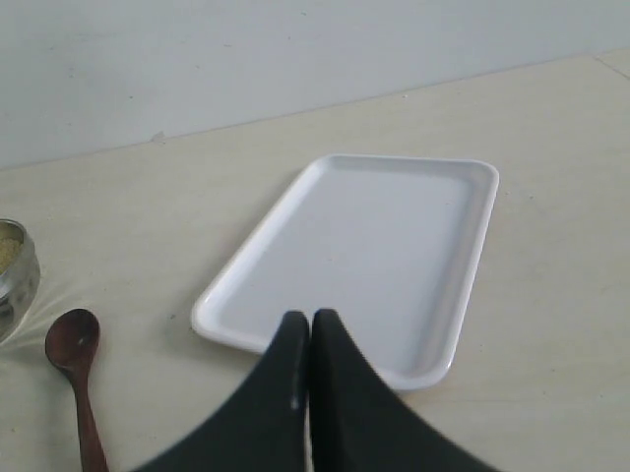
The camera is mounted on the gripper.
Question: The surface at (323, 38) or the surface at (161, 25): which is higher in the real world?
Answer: surface at (161, 25)

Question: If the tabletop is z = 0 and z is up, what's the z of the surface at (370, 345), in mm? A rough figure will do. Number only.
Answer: 0

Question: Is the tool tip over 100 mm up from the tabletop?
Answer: yes

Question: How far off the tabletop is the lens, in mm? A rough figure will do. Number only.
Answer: 267

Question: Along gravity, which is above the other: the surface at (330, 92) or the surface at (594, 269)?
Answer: surface at (330, 92)

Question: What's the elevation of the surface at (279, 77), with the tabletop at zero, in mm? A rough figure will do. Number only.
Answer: 56

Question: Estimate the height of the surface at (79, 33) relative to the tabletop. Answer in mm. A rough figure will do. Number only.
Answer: 157

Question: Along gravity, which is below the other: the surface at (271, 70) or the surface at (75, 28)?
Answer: surface at (271, 70)

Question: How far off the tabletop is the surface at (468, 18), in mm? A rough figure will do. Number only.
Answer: 81

